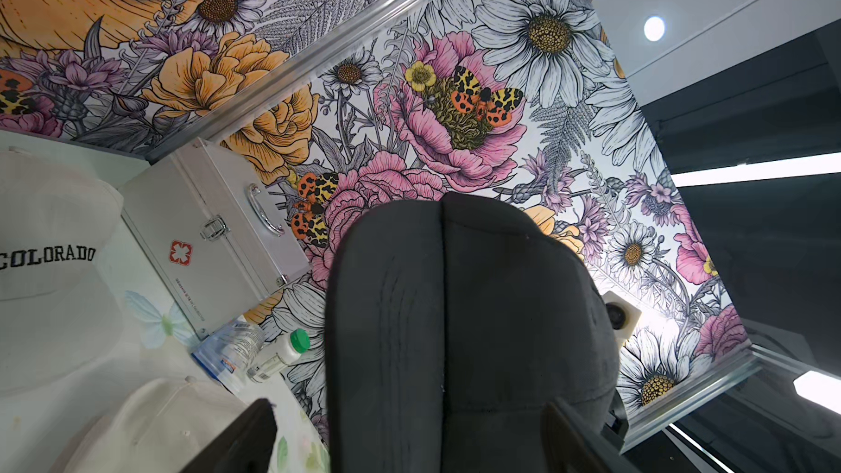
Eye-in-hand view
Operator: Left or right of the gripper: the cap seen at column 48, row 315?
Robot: left
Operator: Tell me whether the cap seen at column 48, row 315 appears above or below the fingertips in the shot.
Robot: above
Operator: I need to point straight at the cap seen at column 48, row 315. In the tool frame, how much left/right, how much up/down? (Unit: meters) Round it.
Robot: left by 0.36 and down by 0.12
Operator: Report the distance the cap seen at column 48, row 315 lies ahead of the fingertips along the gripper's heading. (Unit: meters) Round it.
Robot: 0.19
